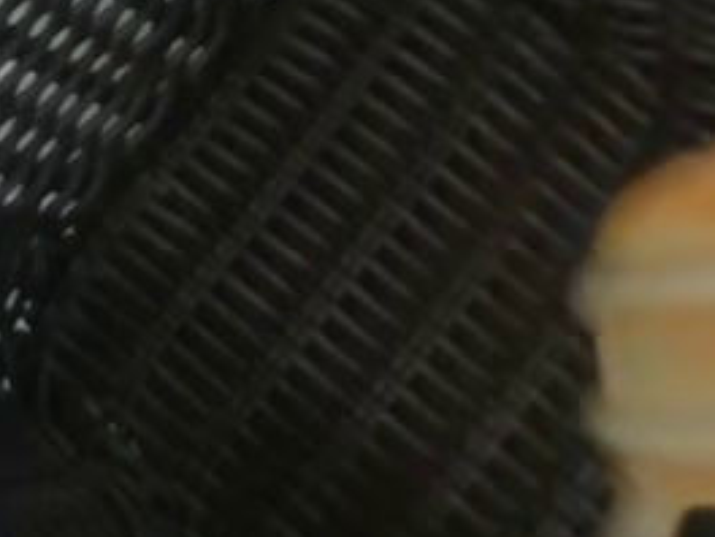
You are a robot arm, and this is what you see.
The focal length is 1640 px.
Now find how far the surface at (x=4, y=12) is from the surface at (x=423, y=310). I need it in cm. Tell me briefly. Around 10.1 cm.
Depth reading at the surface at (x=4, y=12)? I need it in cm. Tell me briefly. 31.4 cm.
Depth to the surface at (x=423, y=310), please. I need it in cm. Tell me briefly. About 33.0 cm.
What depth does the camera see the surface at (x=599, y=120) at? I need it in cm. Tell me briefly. Somewhere near 32.6 cm.
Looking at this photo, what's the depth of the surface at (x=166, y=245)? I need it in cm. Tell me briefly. 35.3 cm, roughly.
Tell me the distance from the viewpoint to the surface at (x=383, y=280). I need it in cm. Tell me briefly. Roughly 33.5 cm from the viewpoint.
